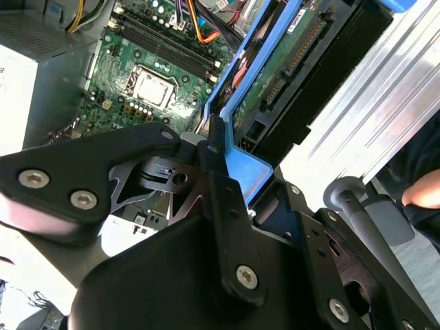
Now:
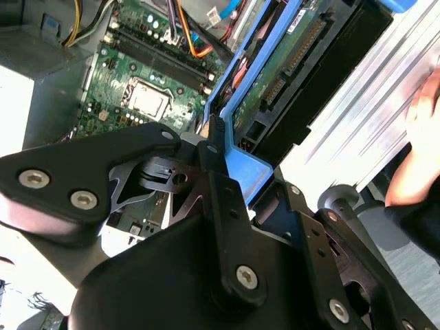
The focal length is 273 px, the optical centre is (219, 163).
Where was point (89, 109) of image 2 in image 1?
[92, 98]
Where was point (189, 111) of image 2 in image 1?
[194, 99]
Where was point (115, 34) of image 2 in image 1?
[120, 19]
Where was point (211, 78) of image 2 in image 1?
[217, 65]
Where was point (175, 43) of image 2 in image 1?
[181, 29]
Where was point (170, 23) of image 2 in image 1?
[177, 8]
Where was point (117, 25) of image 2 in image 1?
[121, 10]
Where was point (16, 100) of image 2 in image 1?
[19, 83]
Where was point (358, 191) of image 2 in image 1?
[364, 183]
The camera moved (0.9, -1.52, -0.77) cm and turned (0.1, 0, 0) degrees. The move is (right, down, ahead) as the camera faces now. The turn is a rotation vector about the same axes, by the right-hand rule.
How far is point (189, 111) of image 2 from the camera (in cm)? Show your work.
In image 1: (194, 99)
Lens distortion: small
With the camera's turn undone = (194, 99) rotated by (-0.1, 0, 0) degrees = (194, 100)
Disparity in y = 100 − 111 = -11 px
Pixels from centre = 100 − 163 = -63 px
Depth = (focal length × move down − pixels from centre × move ahead) ÷ disparity = (273 × (-1.52) − (-63) × (-0.77)) ÷ (-11) = (-414.96 − 48.51) ÷ (-11) = -463.47 ÷ (-11) = 42.1 cm
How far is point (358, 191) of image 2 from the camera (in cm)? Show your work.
In image 1: (364, 183)
Lens distortion: small
With the camera's turn undone = (364, 183) rotated by (-0.1, 0, 0) degrees = (364, 183)
Disparity in y = 183 − 191 = -8 px, too small to triangulate
Depth ≈ 53.1 cm
